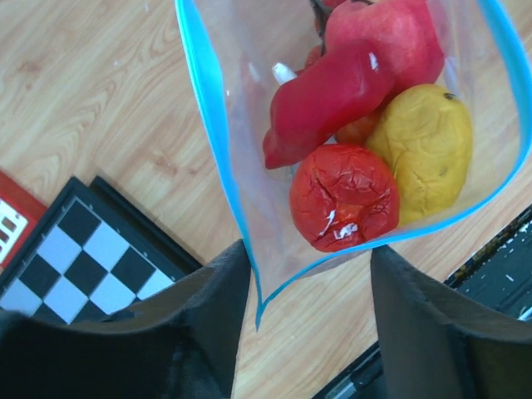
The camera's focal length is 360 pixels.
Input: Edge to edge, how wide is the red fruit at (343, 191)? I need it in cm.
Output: Just about 5.5 centimeters.
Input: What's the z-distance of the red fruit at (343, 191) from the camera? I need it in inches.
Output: Close to 6.9 inches.
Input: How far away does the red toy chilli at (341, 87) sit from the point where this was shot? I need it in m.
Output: 0.182 meters or so.
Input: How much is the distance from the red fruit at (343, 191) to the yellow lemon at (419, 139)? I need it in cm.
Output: Close to 4.9 centimeters.
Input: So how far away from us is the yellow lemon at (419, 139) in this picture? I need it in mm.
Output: It's about 185 millimeters away.
